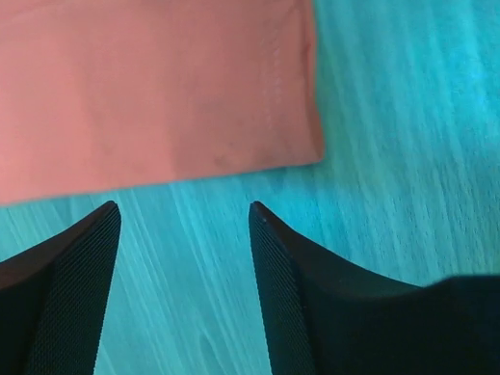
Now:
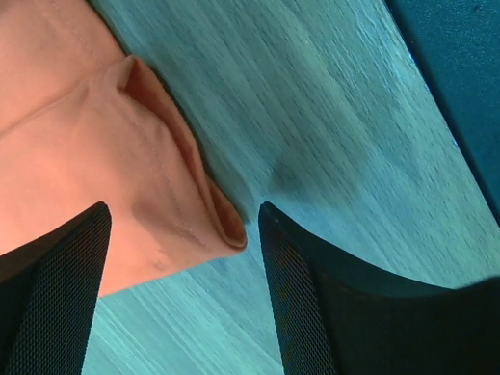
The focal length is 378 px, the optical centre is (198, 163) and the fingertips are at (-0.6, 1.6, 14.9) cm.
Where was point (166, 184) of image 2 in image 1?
[272, 73]
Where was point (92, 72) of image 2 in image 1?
out of view
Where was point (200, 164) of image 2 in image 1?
[314, 59]
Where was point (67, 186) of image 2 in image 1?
[159, 54]
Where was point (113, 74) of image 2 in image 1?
out of view
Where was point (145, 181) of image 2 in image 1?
[250, 66]
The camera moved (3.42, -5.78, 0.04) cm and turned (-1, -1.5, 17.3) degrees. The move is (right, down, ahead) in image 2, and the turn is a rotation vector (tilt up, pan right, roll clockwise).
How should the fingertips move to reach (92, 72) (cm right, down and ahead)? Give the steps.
Same point in image 1: out of view, so can't triangulate
Estimated depth ≈ 15.6 cm
Right of the camera = (x - centre x) × depth / focal length = (92 - 198) × 15.6 / 378 = -4.4 cm
Down from the camera = (y - centre y) × depth / focal length = (72 - 163) × 15.6 / 378 = -3.8 cm
From the fingertips = (right, down, depth) - fingertips = (-4.4, -3.8, 15.6) - (-0.6, 1.6, 14.9) = (-3.8, -5.4, 0.7) cm
Would closing now pinch that exact spot? no
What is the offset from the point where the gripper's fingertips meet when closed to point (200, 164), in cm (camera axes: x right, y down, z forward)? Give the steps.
Same point in image 1: (314, 59)
Lens distortion: small
Corrected for the turn = (314, 59) rotated by (1, 1.5, -17.3) degrees = (288, 19)
Parallax in y = 19 - 164 = -145 px
Pixels from centre = 19 - 163 = -144 px
Depth = (focal length × move down - pixels from centre × move ahead) / parallax = (378 × (-5.78) - (-144) × 0.04) / (-145) = (-2184.84 - (-5.76)) / (-145) = -2179.08 / (-145) = 15.0 cm
Right of the camera = (x - centre x) × depth / focal length = (200 - 198) × 15.0 / 378 = 0.1 cm
Down from the camera = (y - centre y) × depth / focal length = (164 - 163) × 15.0 / 378 = 0.0 cm
From the fingertips = (right, down, depth) - fingertips = (0.1, 0.0, 15.0) - (-0.6, 1.6, 14.9) = (0.7, -1.6, 0.1) cm
Would closing now pinch that exact spot? maybe
